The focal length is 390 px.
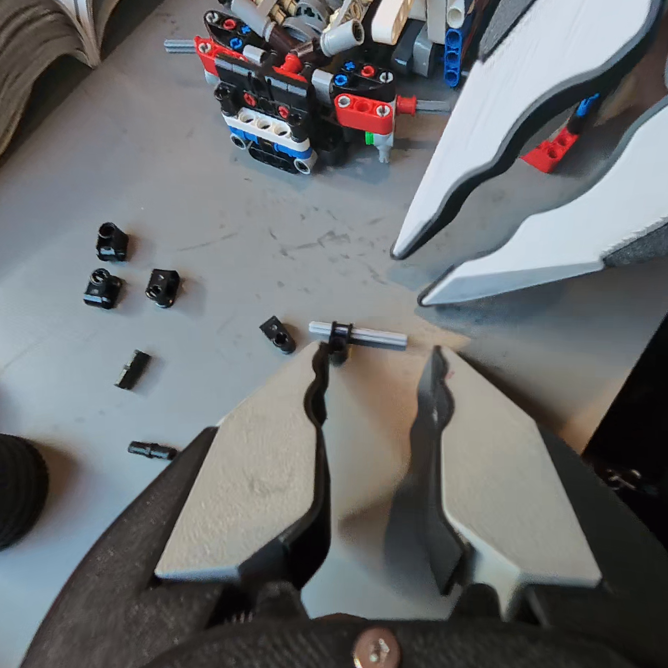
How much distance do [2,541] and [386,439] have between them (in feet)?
0.45

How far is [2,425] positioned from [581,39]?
0.23 metres

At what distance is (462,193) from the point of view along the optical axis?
0.13 metres

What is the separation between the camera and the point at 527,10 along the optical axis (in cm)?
10.5

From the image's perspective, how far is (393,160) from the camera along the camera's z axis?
18.6cm

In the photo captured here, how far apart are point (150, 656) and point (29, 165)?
22.6cm

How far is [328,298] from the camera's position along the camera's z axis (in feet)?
0.54

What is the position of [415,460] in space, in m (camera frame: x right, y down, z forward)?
(0.032, 0.048, 0.137)

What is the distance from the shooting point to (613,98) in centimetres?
17.8

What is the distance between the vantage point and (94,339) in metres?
0.17

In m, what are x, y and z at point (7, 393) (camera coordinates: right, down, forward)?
(-0.126, 0.026, 0.169)

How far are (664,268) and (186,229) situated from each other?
205 millimetres

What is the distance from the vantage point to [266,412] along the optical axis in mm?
99

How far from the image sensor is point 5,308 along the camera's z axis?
0.600 ft

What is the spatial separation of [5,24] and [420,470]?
24.4 centimetres

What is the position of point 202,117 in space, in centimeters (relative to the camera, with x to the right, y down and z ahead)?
(-5.8, -9.9, 20.8)

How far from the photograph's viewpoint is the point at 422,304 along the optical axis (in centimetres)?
15.4
